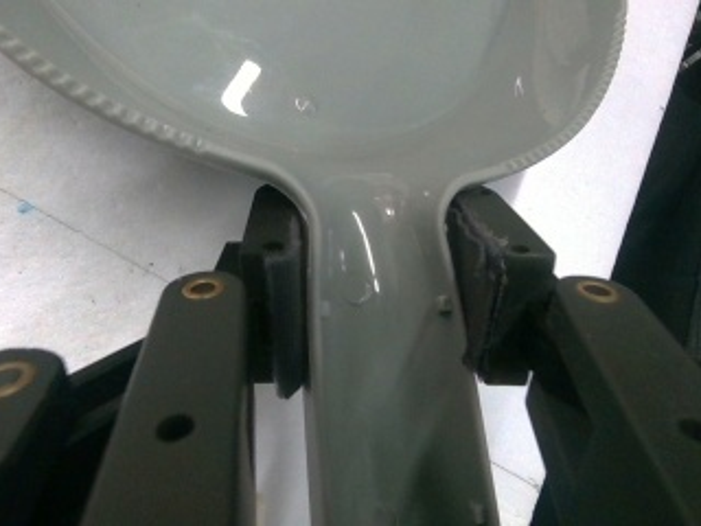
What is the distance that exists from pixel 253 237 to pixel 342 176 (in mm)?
30

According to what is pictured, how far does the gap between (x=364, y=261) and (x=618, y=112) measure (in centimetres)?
14.0

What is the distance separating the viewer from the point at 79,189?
4.29 inches

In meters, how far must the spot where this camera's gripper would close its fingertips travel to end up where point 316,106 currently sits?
0.04

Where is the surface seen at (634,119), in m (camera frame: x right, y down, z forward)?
(0.107, -0.054, 0.180)

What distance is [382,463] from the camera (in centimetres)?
7.9

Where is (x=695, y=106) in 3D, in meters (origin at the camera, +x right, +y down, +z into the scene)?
(0.266, -0.121, 0.368)

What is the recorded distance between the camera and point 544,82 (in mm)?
135

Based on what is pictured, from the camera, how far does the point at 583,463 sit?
6.5cm

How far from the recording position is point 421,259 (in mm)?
97

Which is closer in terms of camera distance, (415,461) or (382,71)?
(415,461)

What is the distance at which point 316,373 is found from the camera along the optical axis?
84 mm

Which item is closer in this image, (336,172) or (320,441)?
(320,441)

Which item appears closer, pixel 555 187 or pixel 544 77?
pixel 544 77

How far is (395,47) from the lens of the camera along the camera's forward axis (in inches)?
5.37

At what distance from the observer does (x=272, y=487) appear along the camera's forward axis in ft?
0.38

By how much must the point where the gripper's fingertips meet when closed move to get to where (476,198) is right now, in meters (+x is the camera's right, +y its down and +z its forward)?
(0.024, -0.009, -0.005)

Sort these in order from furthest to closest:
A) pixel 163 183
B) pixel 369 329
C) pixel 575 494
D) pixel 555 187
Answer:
1. pixel 555 187
2. pixel 163 183
3. pixel 369 329
4. pixel 575 494

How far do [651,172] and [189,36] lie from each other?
31.9 centimetres

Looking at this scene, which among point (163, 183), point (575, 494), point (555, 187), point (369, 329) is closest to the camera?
point (575, 494)

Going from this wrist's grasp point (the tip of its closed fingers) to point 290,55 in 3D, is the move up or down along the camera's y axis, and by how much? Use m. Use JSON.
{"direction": "up", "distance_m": 0.050}

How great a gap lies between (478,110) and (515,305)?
0.07 m

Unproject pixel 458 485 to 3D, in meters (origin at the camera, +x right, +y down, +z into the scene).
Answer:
(0.017, 0.036, 0.076)

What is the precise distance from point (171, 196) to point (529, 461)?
0.13m

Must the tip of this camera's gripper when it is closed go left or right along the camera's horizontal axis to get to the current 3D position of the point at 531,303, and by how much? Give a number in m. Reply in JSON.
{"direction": "right", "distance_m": 0.028}

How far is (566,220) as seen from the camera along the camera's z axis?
161 mm

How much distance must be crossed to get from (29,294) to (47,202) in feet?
0.07
